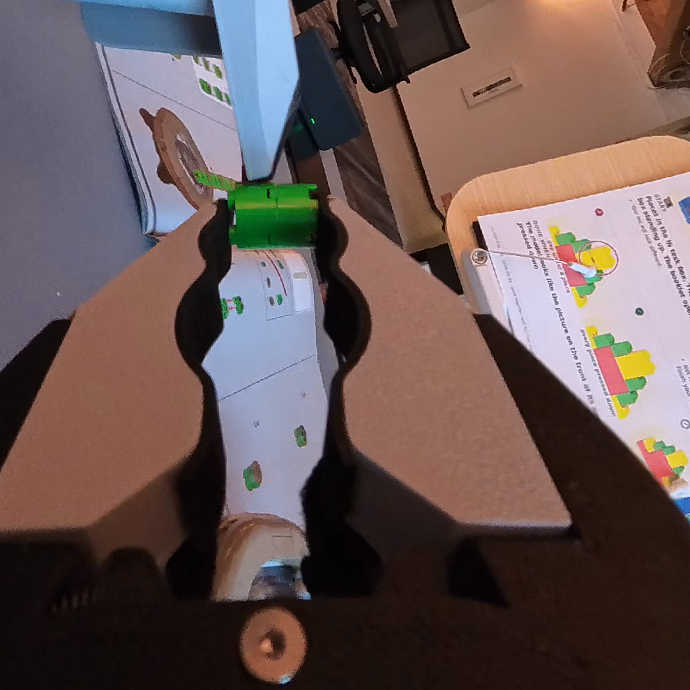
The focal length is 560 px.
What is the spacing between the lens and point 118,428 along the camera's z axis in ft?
0.246

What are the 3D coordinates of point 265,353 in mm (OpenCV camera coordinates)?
(-53, 3, 362)

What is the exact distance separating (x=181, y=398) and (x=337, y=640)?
38mm

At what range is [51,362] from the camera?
0.083 meters

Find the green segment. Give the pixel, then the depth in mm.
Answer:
(272, 215), 126 mm

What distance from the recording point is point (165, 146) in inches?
12.41

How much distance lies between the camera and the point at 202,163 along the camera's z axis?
0.353 m

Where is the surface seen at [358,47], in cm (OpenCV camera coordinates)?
(7.4, -170.3, 300.0)

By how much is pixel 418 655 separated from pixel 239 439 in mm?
274

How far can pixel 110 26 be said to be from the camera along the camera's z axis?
14.0 cm

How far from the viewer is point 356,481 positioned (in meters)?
0.075

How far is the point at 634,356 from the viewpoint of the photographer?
1.541 feet

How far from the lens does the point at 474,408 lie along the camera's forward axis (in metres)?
0.083
